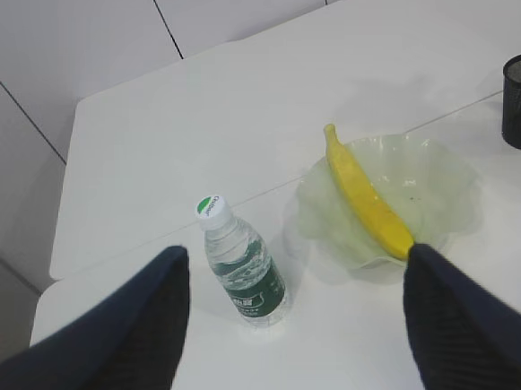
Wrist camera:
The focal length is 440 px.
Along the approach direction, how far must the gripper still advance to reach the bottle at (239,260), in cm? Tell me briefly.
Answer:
The approach depth from the fingertips to the bottle at (239,260) is about 26.2 cm.
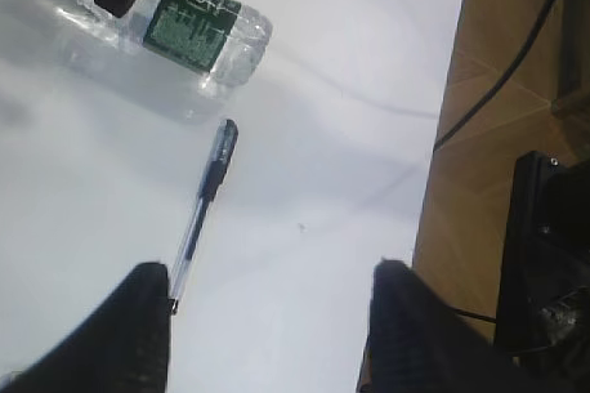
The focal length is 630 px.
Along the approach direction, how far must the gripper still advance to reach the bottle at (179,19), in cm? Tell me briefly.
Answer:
The approach depth from the fingertips to the bottle at (179,19) is about 35.4 cm.
